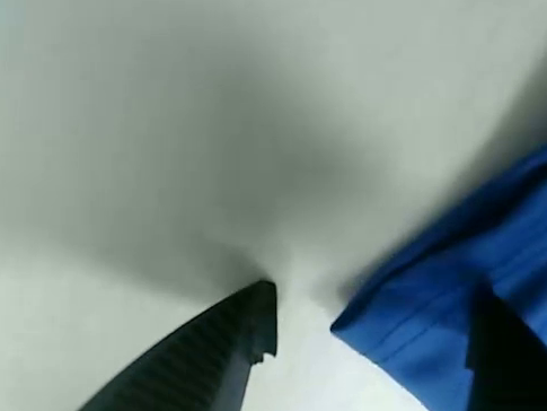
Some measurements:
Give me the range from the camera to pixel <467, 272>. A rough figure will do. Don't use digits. Thirteen centimetres
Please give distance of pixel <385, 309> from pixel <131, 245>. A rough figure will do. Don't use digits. Seven centimetres
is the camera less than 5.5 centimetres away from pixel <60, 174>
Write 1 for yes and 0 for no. 0
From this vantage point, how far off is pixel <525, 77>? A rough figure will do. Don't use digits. Eleven centimetres
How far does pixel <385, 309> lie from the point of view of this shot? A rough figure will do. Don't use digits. Fourteen centimetres
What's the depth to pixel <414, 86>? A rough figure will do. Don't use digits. Eleven centimetres
